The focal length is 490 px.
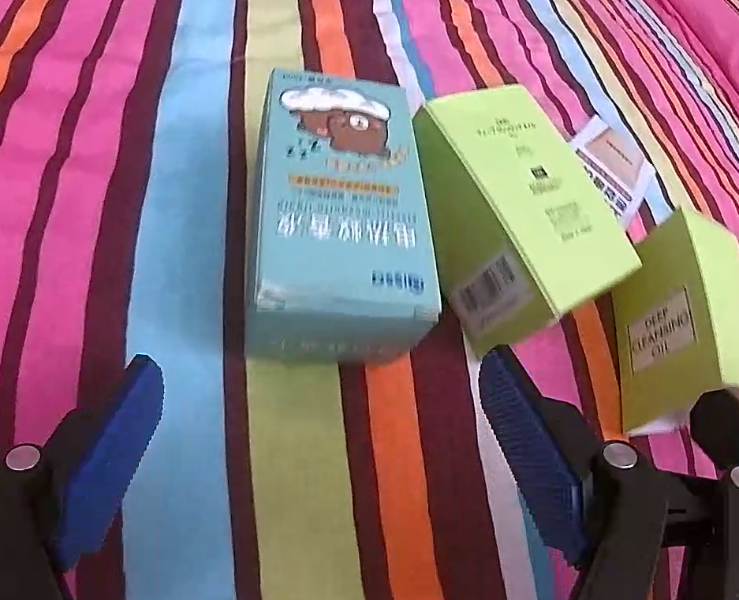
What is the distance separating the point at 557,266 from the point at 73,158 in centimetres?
17.9

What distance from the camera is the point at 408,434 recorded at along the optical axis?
0.16 metres

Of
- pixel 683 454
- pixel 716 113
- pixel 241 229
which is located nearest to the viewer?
pixel 241 229

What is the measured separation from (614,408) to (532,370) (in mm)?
47

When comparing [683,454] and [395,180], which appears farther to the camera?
[683,454]

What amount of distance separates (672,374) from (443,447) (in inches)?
3.80

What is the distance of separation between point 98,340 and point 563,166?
172 mm

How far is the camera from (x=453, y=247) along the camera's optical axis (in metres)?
0.17

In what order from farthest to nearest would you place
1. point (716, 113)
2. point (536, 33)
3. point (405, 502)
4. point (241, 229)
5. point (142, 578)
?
point (716, 113), point (536, 33), point (241, 229), point (405, 502), point (142, 578)

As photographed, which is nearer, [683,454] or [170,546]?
[170,546]

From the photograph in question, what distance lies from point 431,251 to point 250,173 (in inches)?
3.47

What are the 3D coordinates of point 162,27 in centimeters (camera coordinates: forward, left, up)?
(20.0, 10.3, 13.6)

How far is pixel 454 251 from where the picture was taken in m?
0.17

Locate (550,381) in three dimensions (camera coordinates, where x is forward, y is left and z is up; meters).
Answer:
(0.184, -0.072, -0.034)

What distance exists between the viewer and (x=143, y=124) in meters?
0.17

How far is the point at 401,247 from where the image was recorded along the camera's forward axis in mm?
126

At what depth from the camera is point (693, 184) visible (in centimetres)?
30.7

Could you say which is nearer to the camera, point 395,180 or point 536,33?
point 395,180

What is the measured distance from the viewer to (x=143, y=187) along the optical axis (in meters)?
0.16

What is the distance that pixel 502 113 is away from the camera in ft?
0.55

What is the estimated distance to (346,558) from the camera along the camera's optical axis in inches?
5.19

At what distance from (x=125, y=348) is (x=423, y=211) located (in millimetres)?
99

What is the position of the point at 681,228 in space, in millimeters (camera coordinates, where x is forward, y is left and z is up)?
(174, -134, 26)
